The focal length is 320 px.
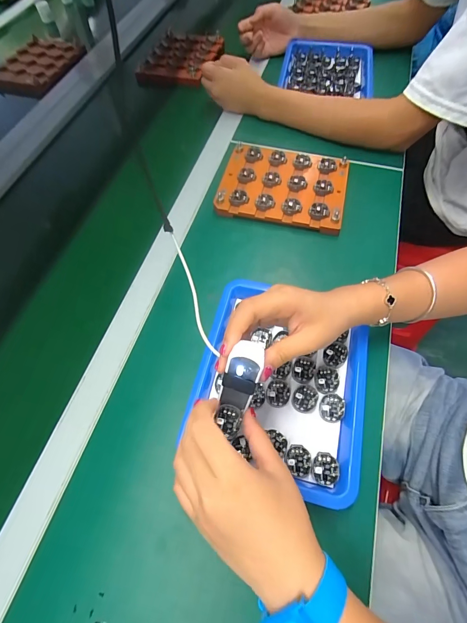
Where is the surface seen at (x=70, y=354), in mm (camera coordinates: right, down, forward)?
(-705, 184, 1367)

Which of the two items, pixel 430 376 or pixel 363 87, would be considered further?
pixel 363 87

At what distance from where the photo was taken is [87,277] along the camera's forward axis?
4.450 ft

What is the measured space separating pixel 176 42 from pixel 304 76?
331 millimetres

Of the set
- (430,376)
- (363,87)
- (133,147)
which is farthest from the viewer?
(133,147)

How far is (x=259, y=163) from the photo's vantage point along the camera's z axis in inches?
19.87

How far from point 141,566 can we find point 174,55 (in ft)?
2.964

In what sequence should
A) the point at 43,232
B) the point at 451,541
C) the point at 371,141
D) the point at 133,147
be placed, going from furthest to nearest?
the point at 43,232, the point at 133,147, the point at 371,141, the point at 451,541

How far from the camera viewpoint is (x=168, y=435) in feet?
1.177

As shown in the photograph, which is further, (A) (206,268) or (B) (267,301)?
(A) (206,268)

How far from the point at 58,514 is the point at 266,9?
2.844 ft

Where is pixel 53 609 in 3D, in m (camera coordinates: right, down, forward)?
(-0.153, 0.254, 0.269)

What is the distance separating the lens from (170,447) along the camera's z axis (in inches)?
13.90

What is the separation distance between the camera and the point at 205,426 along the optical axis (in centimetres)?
21.9

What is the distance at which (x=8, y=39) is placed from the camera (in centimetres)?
81.9

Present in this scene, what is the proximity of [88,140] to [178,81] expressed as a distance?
1.906 ft

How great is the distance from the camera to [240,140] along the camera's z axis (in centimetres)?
55.6

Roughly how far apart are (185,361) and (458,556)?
1.154 feet

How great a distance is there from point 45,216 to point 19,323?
424 mm

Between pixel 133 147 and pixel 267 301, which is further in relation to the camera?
pixel 133 147

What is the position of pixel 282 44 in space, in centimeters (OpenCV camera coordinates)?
(10.0, -54.5, 64.4)

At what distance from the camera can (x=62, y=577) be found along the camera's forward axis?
280 millimetres

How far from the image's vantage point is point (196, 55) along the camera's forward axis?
2.242ft
